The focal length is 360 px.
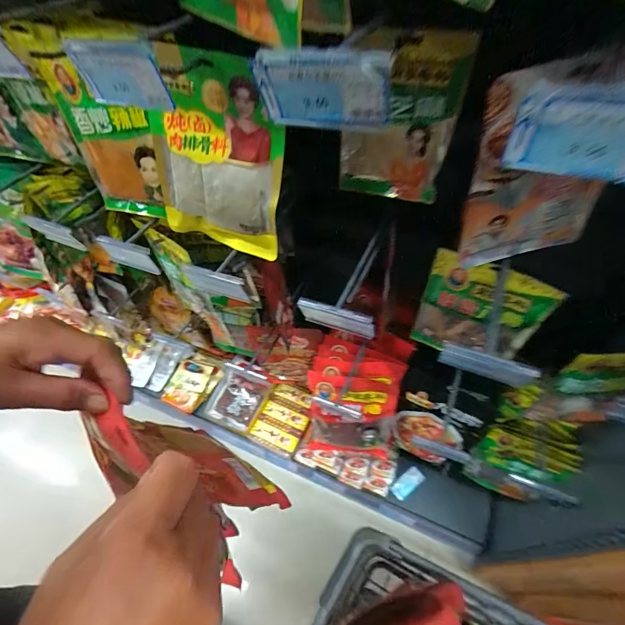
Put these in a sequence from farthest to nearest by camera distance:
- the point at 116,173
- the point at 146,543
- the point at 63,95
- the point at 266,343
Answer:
1. the point at 266,343
2. the point at 116,173
3. the point at 63,95
4. the point at 146,543

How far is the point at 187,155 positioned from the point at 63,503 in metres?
0.535

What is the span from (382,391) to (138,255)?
449 millimetres

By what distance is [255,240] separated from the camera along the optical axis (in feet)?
1.461

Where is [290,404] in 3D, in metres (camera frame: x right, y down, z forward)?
(-0.059, 0.242, 0.958)

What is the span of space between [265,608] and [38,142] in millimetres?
1069

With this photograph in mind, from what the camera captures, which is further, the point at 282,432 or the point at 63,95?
the point at 282,432

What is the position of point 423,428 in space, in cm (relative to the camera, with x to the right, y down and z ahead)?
(20.9, 21.9, 68.6)

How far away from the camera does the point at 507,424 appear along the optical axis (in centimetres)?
59.2

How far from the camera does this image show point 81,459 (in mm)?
567

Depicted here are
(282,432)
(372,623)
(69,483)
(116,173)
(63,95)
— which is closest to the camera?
(372,623)

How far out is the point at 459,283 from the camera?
1.655 feet

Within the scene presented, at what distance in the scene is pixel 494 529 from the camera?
2.531 ft

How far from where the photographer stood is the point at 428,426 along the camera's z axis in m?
0.682

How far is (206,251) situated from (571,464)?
66.0 centimetres

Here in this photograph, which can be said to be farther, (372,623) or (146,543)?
(372,623)

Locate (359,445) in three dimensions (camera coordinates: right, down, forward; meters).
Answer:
(0.095, 0.269, 0.737)

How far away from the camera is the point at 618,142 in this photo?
0.177 m

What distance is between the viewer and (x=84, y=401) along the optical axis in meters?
0.267

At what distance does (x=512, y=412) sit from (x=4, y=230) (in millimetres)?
1044

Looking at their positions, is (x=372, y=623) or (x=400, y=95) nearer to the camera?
(x=372, y=623)

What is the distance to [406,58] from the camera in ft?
1.121

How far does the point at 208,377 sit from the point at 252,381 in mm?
128
